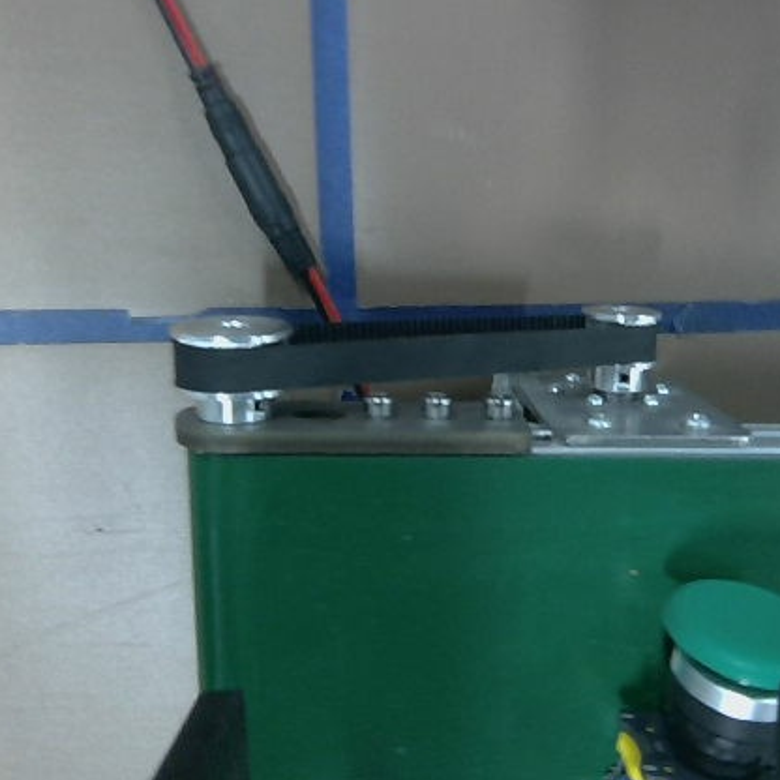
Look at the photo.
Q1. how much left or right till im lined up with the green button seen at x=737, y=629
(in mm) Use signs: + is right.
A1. 59

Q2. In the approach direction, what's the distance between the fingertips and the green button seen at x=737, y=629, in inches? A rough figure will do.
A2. 2

